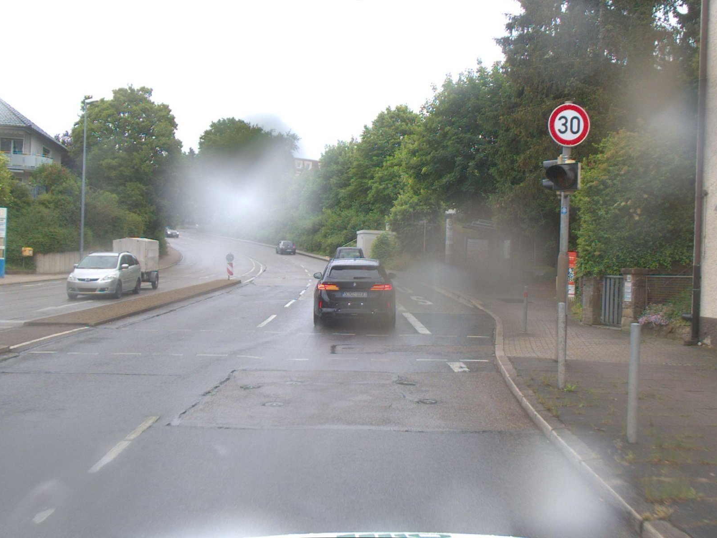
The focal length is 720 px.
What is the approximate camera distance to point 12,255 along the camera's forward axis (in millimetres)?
40862

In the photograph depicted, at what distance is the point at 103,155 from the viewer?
187ft

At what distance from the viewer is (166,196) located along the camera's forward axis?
63.2m

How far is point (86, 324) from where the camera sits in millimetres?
15883

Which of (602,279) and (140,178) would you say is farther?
(140,178)

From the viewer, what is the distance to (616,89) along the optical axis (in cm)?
1031

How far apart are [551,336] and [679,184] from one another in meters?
5.07

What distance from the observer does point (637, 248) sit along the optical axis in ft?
53.1

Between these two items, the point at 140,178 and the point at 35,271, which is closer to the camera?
the point at 35,271

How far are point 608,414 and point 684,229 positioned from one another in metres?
11.6

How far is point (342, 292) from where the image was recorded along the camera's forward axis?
1548 cm

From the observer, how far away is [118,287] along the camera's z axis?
25997 mm

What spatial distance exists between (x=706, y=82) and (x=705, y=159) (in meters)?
1.30

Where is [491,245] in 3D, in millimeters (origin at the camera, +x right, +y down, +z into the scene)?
(7347, -1276, 40056)

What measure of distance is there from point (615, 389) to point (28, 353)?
9251 mm

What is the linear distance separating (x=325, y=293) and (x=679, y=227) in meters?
8.36

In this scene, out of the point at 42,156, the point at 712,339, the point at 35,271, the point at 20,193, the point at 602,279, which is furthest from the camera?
the point at 42,156

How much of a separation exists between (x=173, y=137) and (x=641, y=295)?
5027 cm

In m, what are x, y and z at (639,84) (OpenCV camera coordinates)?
(3.95, -2.47, 10.19)

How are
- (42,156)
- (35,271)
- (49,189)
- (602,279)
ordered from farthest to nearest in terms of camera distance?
(42,156)
(49,189)
(35,271)
(602,279)

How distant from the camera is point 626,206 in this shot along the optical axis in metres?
16.5

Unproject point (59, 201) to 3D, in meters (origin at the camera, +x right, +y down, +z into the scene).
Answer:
(-18.80, -4.01, 45.42)

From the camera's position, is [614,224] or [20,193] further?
[20,193]
